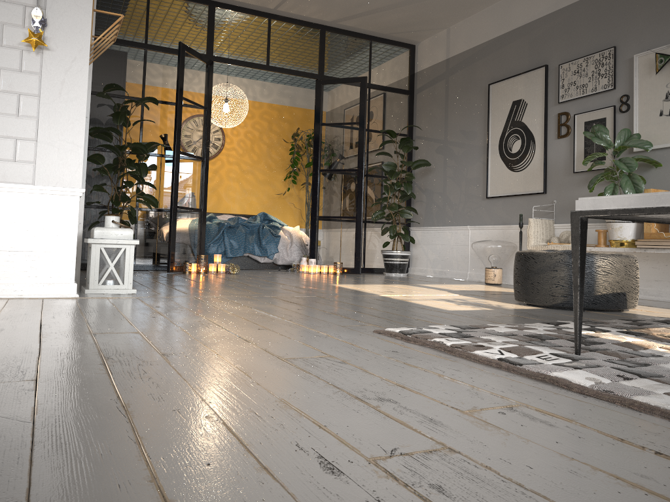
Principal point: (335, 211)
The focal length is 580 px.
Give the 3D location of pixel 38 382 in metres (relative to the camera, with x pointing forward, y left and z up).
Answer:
(1.31, 0.67, -0.39)

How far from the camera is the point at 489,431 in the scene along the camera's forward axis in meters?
1.07

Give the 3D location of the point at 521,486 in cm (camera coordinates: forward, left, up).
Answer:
(82, -27, -39)

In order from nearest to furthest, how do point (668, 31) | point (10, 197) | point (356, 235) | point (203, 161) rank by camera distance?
point (10, 197) < point (668, 31) < point (203, 161) < point (356, 235)

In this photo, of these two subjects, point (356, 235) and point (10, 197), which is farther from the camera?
point (356, 235)

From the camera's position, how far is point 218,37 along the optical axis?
644cm

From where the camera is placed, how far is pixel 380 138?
24.0 ft

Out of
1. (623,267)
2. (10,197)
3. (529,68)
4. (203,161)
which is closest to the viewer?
(10,197)

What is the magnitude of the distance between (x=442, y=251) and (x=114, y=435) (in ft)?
19.9

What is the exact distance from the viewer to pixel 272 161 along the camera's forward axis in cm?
950

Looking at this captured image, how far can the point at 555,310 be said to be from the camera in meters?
3.33

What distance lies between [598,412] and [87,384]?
1116 mm

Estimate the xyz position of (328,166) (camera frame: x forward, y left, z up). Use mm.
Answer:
(6854, 81, 535)

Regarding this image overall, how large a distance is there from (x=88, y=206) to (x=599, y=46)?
5.01m

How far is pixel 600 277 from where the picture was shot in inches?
130

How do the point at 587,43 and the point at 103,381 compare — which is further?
the point at 587,43

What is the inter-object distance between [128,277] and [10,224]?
724mm

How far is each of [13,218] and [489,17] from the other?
5175mm

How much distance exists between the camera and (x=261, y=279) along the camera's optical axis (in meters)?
5.25

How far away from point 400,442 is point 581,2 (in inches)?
206

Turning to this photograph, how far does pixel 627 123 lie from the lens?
186 inches

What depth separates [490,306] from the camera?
11.4ft

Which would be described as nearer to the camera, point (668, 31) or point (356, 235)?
point (668, 31)
